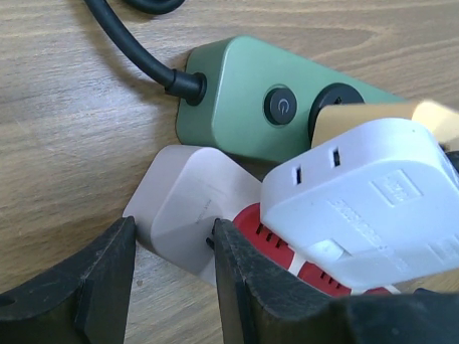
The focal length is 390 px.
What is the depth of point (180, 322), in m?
0.179
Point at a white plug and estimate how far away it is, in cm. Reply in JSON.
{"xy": [375, 204], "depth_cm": 11.4}
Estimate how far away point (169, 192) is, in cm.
13.9
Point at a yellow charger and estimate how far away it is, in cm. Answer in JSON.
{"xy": [453, 129], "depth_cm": 13.4}
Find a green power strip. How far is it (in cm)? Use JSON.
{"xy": [263, 89], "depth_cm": 15.5}
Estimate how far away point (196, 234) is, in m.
0.145
